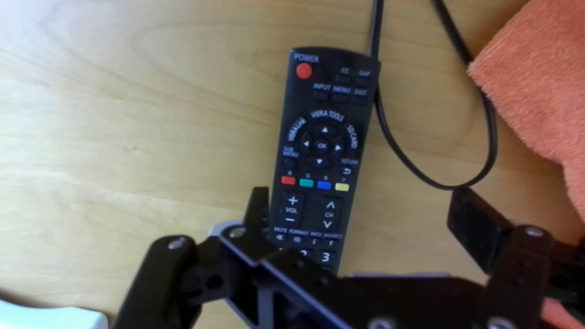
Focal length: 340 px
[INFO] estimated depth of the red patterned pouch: no red patterned pouch in this image
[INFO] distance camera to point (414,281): 9.4 cm
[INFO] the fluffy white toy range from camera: not in frame
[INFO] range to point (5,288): 24.3 cm
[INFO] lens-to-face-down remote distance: no face-down remote in view
